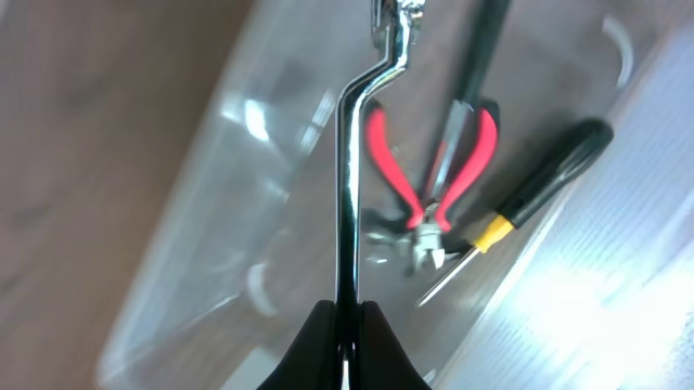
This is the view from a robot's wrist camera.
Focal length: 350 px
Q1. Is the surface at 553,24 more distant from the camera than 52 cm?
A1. No

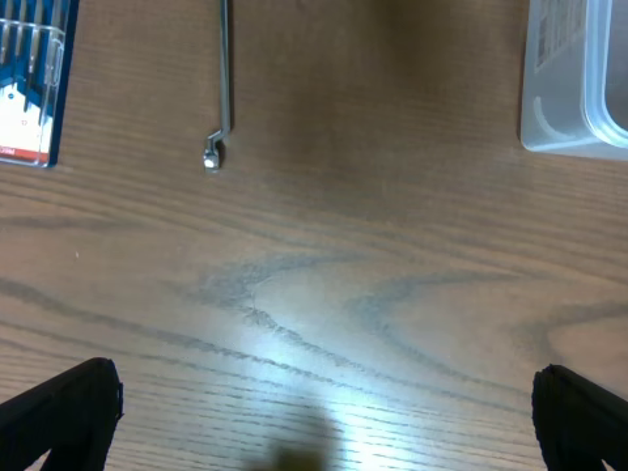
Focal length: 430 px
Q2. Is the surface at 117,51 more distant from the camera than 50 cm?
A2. No

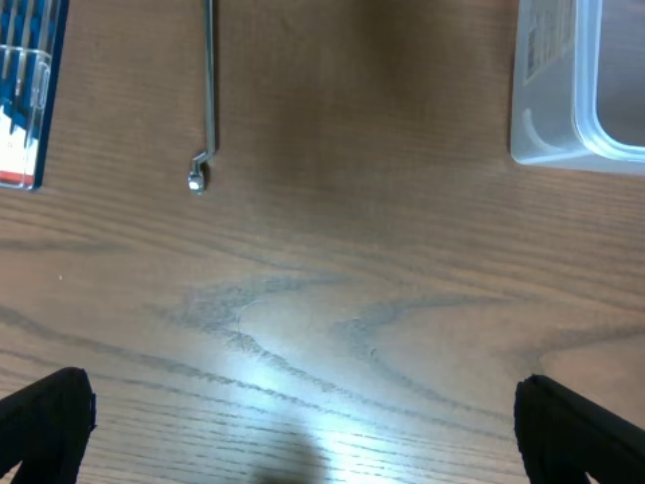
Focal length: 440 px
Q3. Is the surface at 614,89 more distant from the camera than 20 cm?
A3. Yes

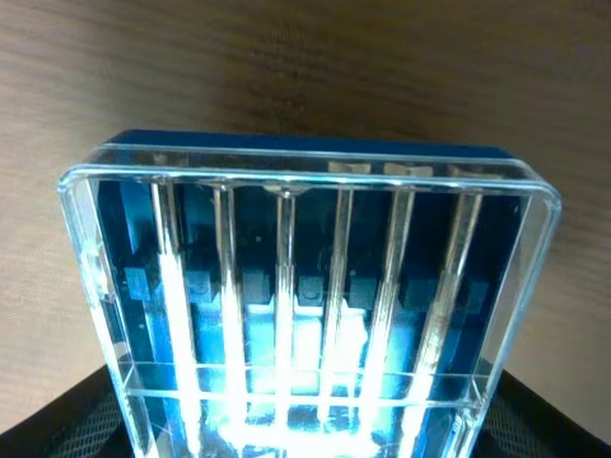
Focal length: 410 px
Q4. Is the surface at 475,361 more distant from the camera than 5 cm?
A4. Yes

